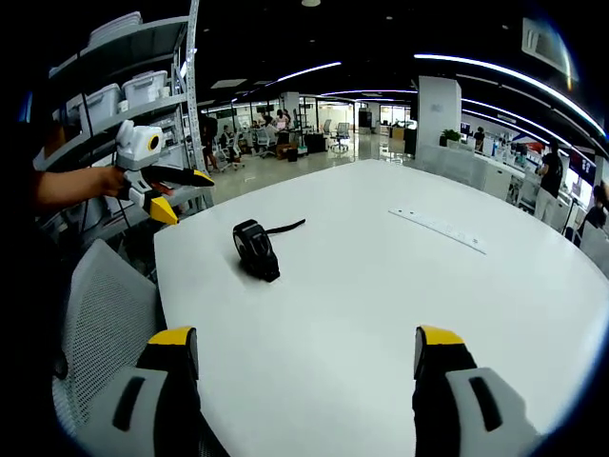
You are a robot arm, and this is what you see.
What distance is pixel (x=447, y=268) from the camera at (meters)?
Pixel (x=447, y=268) sits about 0.322 meters away.

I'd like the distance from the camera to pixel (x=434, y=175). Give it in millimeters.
Roughly 862 millimeters.

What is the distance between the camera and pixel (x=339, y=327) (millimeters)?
Maybe 250 millimeters.

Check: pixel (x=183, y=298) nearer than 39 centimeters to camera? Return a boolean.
true

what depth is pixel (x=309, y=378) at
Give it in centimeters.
The depth is 19.1 centimeters.

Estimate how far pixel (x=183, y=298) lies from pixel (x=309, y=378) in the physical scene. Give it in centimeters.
Straight line: 25.4 centimeters.

